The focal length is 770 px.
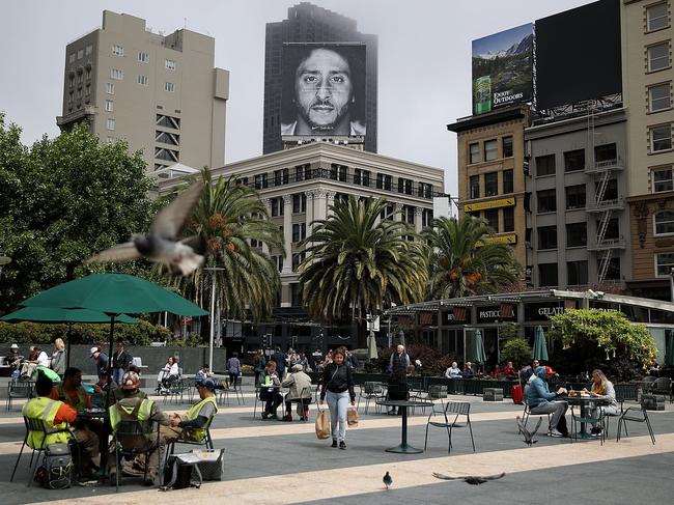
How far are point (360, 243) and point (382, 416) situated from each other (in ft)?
80.9

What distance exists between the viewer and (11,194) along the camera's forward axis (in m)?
40.8

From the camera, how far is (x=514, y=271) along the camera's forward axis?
59.5 meters

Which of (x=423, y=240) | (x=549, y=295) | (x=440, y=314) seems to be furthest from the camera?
(x=423, y=240)

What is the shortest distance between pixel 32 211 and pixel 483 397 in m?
26.5

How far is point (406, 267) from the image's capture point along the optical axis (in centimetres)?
4728

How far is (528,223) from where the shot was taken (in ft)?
216

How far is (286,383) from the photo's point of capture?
65.4ft

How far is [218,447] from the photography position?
14414 mm

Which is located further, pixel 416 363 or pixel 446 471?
pixel 416 363

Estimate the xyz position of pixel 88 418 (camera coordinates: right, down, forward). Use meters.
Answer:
(-3.67, 2.45, 11.43)

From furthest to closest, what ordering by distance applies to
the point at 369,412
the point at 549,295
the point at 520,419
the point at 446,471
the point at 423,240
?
the point at 423,240 → the point at 549,295 → the point at 369,412 → the point at 520,419 → the point at 446,471

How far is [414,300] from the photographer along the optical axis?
4888 centimetres

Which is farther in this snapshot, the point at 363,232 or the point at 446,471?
the point at 363,232

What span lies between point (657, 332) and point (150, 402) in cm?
3128

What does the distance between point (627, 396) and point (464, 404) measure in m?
16.2

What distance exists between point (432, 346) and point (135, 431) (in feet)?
113

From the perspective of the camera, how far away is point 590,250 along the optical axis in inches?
2371

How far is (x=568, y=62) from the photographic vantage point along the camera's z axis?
220 ft

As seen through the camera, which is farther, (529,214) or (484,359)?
(529,214)

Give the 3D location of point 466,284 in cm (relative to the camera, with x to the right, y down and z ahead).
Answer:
(849, 211, 5081)

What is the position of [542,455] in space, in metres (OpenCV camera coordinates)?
(3.76, 3.72, 14.13)

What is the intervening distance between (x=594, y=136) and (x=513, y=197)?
28.0ft
